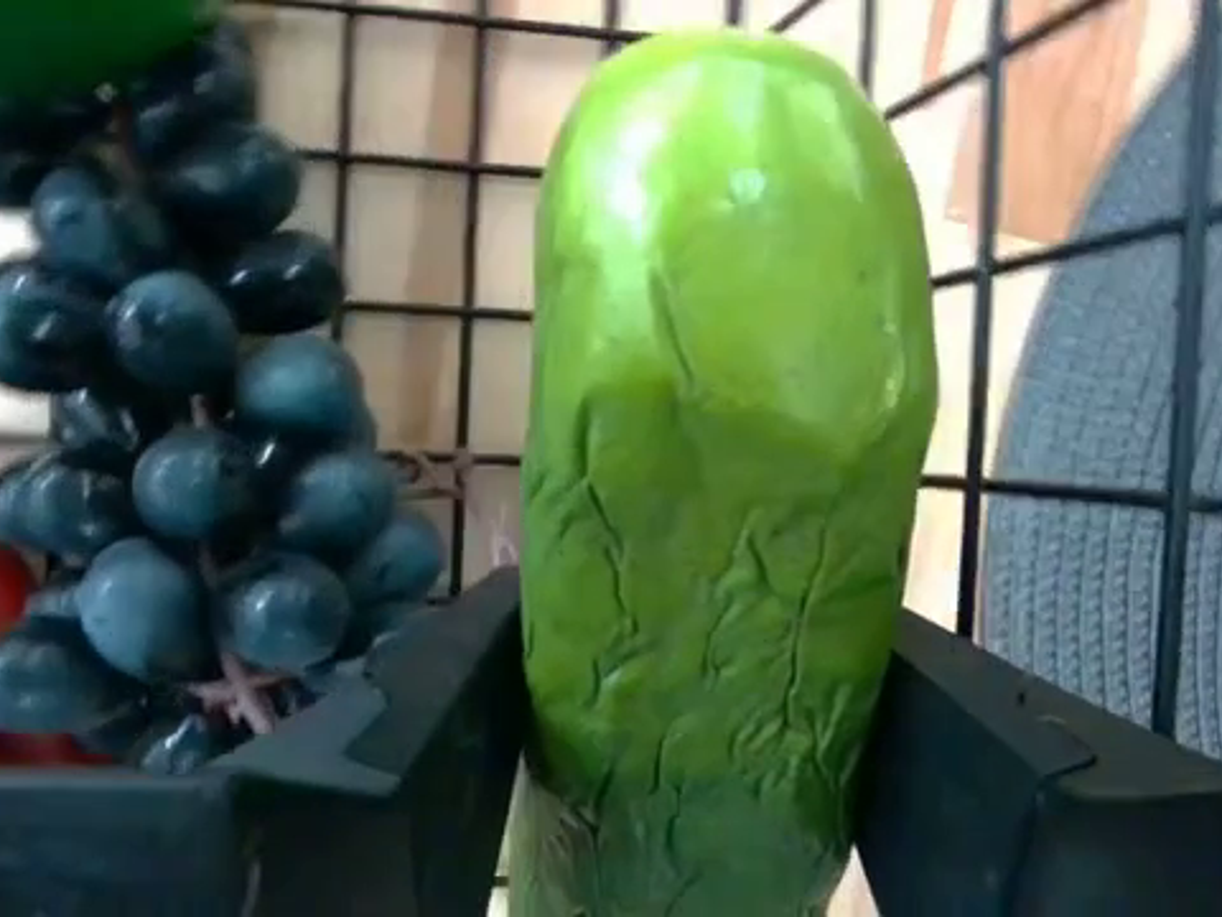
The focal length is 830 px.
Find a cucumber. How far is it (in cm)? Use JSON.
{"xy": [734, 327], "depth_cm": 6.5}
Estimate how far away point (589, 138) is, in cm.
6.9
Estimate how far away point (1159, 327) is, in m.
0.19
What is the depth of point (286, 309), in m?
0.15
